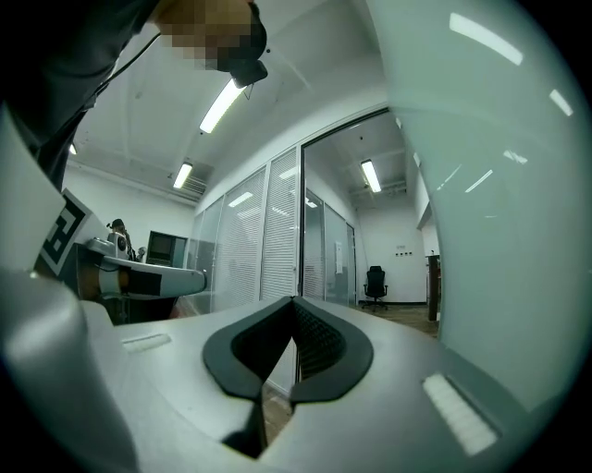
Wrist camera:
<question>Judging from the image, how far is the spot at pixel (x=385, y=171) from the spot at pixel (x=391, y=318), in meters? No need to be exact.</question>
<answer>I get 3.06 m.</answer>
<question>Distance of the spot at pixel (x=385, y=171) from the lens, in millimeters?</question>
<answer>Its depth is about 2691 mm.</answer>
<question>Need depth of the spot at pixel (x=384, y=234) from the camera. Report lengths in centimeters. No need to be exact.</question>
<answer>330 cm, roughly.</answer>
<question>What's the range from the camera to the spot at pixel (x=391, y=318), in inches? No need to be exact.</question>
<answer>The depth is 82 in.</answer>
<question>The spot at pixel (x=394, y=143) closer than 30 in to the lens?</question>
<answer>no</answer>
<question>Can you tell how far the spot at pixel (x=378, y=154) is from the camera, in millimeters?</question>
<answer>2326 mm or so.</answer>
